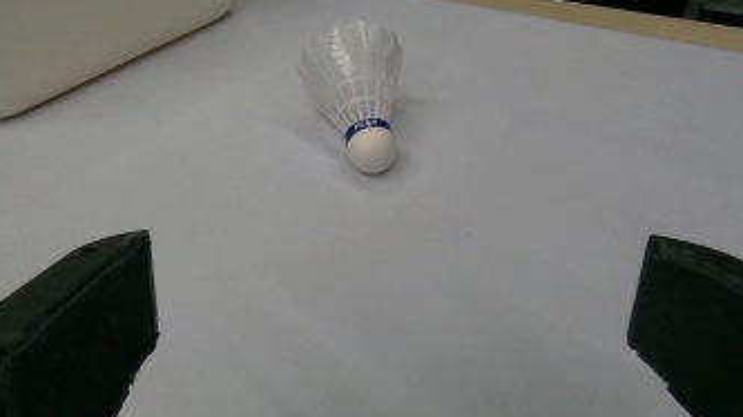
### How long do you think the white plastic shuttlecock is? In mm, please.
Roughly 72 mm.

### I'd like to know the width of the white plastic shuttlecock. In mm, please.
Roughly 46 mm.

